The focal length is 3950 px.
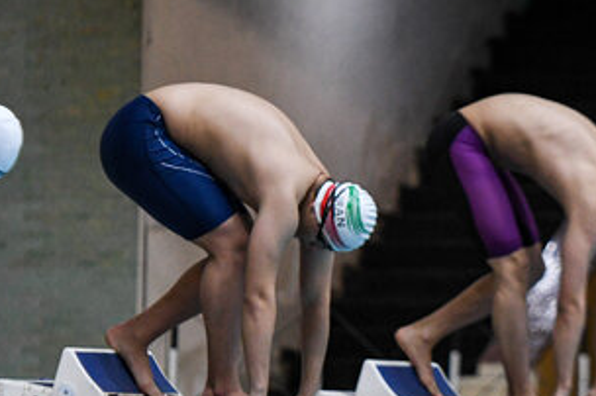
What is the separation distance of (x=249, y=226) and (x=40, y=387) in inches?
33.7

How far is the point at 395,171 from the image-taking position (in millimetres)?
24364

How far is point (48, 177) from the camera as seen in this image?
64.6 feet

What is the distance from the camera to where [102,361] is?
12.8 metres

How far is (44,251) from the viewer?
19701 millimetres

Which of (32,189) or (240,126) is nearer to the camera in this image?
(240,126)

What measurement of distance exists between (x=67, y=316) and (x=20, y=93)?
115cm

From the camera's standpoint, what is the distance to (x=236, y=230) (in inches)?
494

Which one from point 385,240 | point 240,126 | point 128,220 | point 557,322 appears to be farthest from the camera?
point 385,240

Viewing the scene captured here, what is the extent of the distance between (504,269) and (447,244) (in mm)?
8349

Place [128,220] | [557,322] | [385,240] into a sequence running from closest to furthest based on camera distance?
1. [557,322]
2. [128,220]
3. [385,240]

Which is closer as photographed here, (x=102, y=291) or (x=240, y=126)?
(x=240, y=126)

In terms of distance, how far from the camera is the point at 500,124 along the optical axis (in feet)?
50.9

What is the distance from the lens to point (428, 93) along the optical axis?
25457mm

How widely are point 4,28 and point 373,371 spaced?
18.7 ft

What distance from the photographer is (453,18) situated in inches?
1035

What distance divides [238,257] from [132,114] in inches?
27.4

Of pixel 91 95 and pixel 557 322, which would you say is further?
pixel 91 95

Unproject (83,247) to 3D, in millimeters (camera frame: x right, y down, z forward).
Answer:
(-1066, 248, 19579)

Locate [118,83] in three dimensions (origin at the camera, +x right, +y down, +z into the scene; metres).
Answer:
(-0.88, -0.56, 19.43)

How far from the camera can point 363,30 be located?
2344 centimetres

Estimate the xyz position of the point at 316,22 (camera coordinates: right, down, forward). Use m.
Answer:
(0.11, -0.99, 22.33)

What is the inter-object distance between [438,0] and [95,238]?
670 cm
